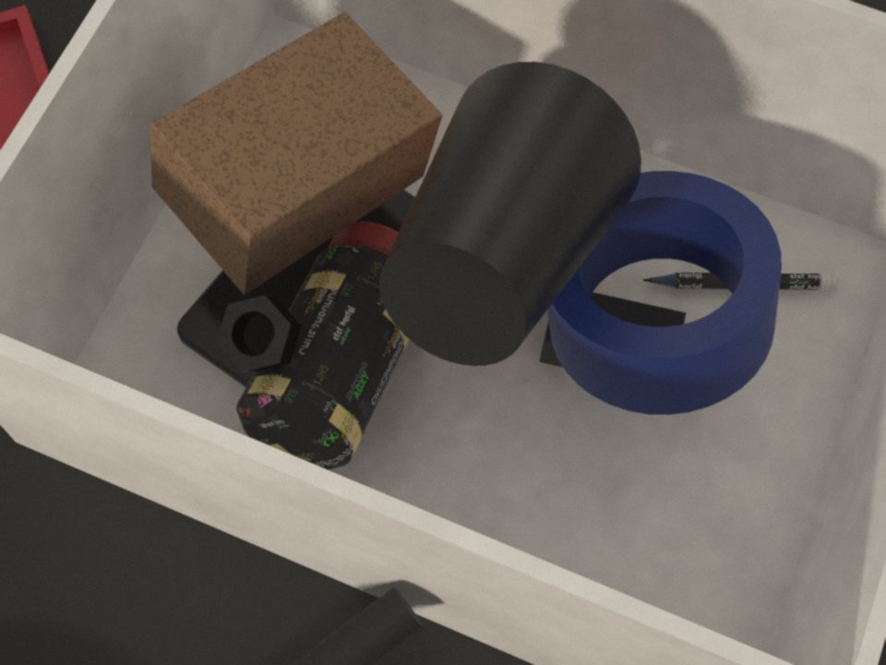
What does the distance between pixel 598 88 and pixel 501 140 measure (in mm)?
57

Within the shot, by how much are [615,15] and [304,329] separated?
220 mm

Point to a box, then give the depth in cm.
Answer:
(292, 150), 61.3 cm

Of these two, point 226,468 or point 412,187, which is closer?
point 226,468

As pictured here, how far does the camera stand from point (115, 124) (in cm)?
63.3

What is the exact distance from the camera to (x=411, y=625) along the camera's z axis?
0.579 meters

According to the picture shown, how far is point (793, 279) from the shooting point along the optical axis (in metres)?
0.714

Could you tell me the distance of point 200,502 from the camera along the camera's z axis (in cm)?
62.4

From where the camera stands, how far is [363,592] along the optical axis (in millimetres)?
655

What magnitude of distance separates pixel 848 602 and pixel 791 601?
11.5 cm

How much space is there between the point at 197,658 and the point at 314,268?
0.200m

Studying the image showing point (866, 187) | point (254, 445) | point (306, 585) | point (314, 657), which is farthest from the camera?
point (866, 187)

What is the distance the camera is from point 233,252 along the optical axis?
617 mm

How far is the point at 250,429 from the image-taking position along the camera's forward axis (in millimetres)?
634

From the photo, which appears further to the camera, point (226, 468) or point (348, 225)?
point (348, 225)

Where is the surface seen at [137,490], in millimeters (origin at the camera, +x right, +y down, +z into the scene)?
(-154, 80, 663)

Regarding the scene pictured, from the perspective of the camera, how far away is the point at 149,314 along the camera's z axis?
0.707m

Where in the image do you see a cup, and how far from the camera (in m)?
[508, 211], 0.514 m

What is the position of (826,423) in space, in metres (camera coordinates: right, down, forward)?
(0.202, 0.048, 0.692)
